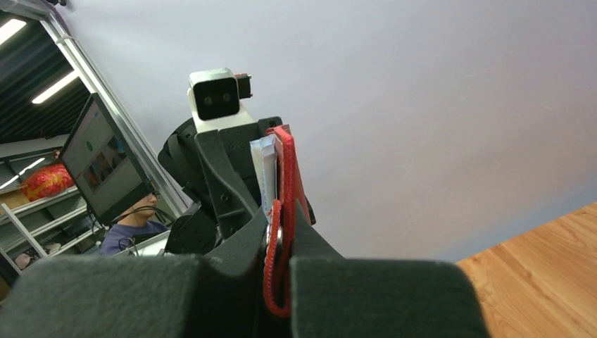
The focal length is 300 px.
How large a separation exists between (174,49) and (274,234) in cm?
67.2

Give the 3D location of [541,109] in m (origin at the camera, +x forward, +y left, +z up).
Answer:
(0.622, -0.509, 0.120)

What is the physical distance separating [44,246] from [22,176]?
102.5 centimetres

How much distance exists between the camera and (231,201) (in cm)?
24.3

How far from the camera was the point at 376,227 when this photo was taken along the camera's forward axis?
2.317 ft

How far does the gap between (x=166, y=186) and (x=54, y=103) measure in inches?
159.62

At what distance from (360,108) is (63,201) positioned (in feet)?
14.711

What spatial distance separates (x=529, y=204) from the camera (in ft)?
2.181

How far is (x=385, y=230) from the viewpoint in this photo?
70.6 cm

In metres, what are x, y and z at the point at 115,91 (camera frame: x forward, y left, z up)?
(0.679, 0.408, 0.170)

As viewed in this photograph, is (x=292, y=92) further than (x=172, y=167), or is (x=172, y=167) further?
(x=292, y=92)

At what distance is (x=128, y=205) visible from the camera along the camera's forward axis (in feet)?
2.046

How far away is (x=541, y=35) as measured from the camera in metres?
0.592

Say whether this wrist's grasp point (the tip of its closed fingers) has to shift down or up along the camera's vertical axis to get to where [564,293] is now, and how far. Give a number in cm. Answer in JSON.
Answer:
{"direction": "down", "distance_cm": 18.5}

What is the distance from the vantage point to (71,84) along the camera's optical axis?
135.99 inches

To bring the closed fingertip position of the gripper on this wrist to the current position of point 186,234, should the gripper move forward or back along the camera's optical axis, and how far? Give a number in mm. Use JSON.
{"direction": "forward", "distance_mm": 205}

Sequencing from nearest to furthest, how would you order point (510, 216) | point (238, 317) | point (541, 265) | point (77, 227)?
1. point (238, 317)
2. point (541, 265)
3. point (510, 216)
4. point (77, 227)

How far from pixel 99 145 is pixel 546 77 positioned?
907 millimetres

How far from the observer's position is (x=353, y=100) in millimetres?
646

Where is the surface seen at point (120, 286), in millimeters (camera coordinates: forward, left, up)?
(32, 19, -13)

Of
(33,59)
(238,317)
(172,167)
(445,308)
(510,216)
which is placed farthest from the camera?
(33,59)

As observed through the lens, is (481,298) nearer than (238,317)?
No

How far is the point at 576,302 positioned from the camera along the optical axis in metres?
0.465

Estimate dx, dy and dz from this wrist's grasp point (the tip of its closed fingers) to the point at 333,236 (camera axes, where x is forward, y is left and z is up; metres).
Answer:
(0.572, -0.096, -0.146)

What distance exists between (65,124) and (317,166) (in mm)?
4793

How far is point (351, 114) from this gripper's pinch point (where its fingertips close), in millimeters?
537

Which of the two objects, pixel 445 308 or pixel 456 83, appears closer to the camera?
pixel 445 308
